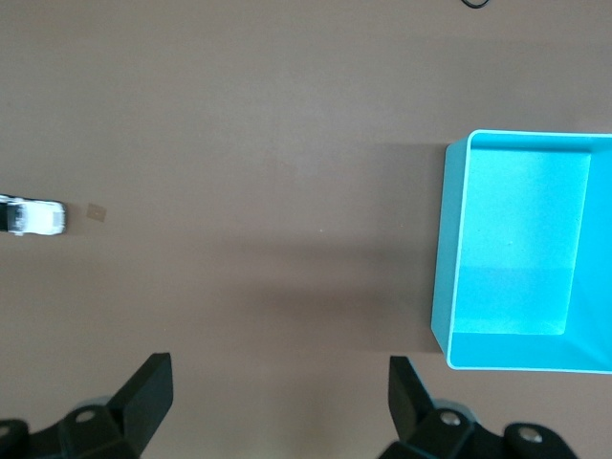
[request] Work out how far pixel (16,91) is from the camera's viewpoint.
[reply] 54.4cm
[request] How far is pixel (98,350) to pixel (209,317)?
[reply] 19.6cm
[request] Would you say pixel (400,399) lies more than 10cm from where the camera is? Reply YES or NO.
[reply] YES
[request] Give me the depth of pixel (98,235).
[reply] 57.8cm
